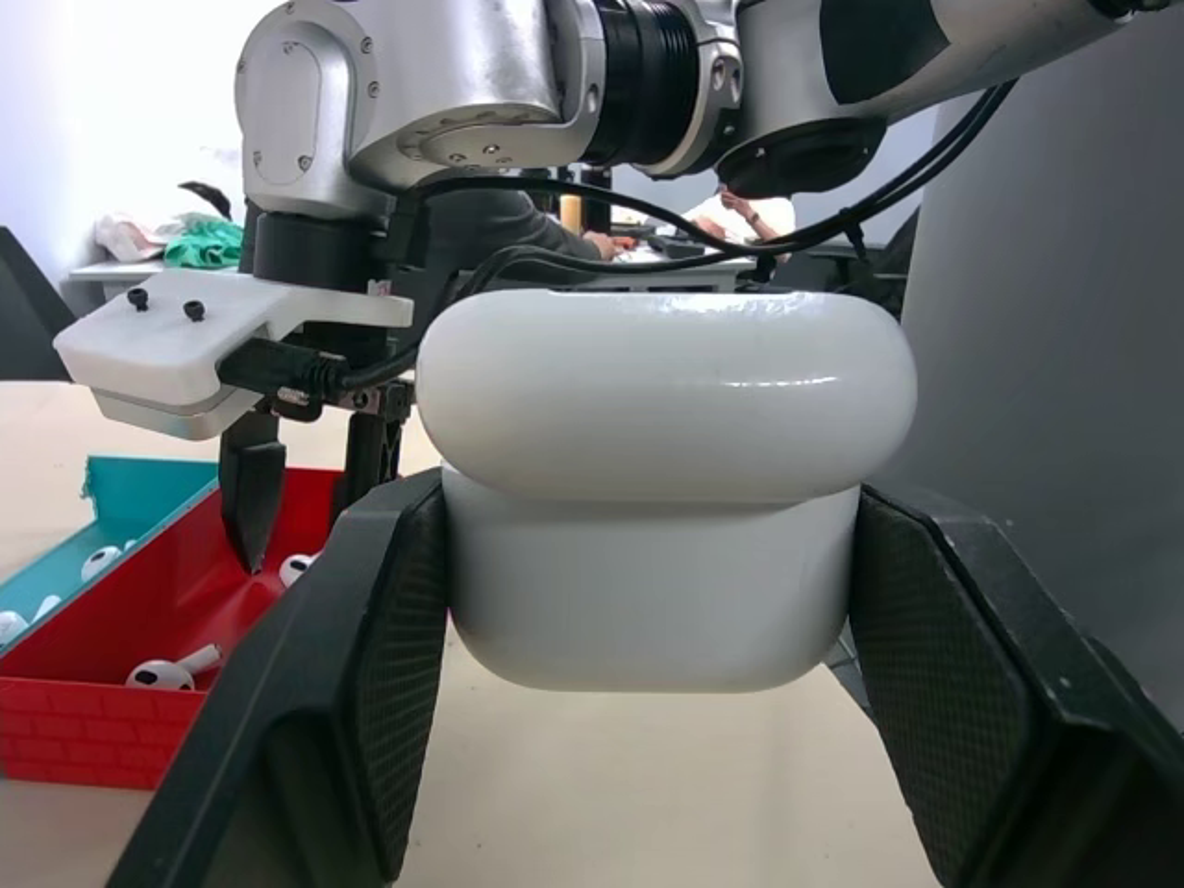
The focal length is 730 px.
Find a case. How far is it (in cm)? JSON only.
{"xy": [665, 500], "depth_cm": 8.0}
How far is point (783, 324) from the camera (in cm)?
7.5
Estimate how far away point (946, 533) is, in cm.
7.3
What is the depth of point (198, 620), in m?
0.312
